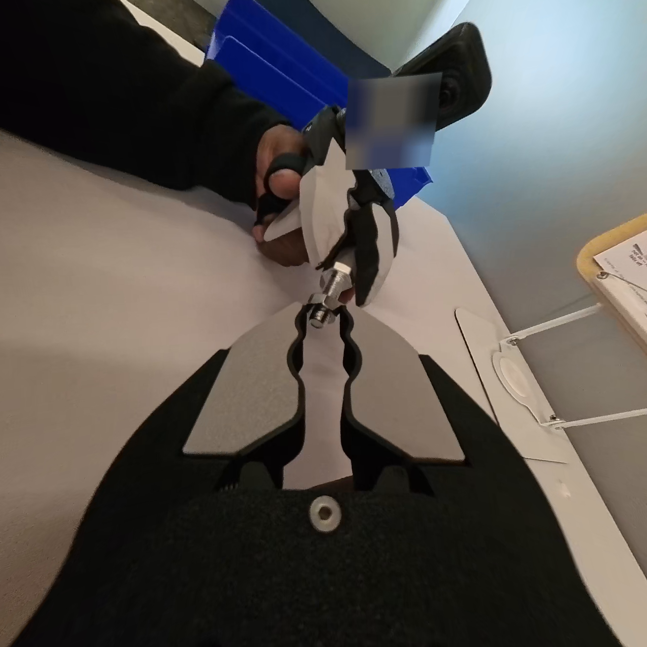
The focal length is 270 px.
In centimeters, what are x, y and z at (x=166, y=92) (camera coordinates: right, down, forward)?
(-11.3, -16.7, 19.6)

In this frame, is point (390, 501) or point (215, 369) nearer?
point (390, 501)

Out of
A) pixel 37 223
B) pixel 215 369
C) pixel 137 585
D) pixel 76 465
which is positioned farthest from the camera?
pixel 37 223

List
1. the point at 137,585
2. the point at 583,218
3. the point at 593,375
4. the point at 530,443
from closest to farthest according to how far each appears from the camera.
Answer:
the point at 137,585
the point at 530,443
the point at 593,375
the point at 583,218

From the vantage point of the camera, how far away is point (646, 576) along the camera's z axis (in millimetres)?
333

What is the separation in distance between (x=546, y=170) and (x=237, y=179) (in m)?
0.64

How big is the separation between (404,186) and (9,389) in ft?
1.35

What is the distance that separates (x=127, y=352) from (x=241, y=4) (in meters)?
0.47

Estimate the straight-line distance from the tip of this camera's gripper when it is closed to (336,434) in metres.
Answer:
0.11

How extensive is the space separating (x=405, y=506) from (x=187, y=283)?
0.656 ft

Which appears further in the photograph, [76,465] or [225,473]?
[76,465]

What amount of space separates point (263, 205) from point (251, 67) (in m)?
0.15

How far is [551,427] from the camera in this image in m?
0.37

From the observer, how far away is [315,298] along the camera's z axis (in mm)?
138

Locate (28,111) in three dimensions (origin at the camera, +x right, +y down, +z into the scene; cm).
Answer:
(-19.7, -14.2, 18.1)

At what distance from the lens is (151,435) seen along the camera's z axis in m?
0.07

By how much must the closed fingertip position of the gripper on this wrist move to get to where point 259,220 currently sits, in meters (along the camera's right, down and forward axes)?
(-0.052, -0.075, 0.083)

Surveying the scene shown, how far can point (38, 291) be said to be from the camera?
5.82 inches

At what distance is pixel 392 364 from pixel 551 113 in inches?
31.32

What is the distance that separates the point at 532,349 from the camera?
492mm

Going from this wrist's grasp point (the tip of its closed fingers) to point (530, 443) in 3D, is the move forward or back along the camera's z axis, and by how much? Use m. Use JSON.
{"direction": "forward", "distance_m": 0.197}

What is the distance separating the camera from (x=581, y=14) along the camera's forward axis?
0.56 meters

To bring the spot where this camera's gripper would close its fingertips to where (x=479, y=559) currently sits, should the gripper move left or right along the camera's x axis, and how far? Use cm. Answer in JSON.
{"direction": "right", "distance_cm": 2.5}

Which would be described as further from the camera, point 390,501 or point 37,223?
point 37,223

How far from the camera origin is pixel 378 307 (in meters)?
0.32

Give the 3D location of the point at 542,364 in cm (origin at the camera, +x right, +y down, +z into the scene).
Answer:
(38.2, 7.2, 47.3)

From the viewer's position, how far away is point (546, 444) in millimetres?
359
